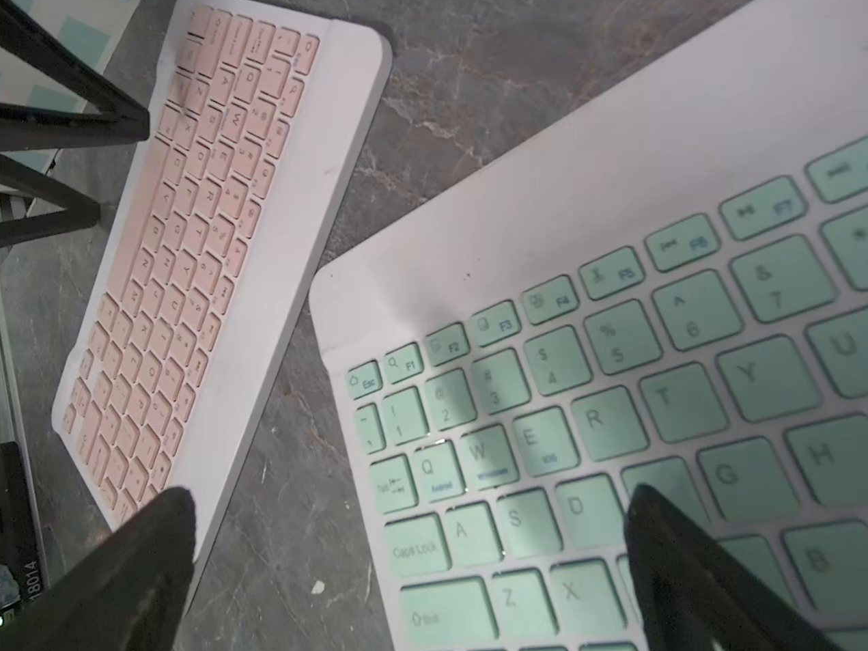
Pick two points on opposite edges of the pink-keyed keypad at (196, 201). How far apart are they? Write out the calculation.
Real span ≈ 23.5 cm
Endpoints: (103, 501), (254, 18)
Span in pixels = √((254 - 103)² + (501 - 18)²) = 506 px
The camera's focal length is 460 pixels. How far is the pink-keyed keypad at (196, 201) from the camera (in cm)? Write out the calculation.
Distance from the camera = focal length · real span / span in pixels = 460 · 23.5 / 506 = 21.4 cm
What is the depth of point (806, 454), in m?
0.096
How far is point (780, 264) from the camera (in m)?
0.101
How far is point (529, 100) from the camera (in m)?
0.137
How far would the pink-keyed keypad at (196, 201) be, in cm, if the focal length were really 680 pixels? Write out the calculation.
Distance from the camera = focal length · real span / span in pixels = 680 · 23.5 / 506 = 31.6 cm
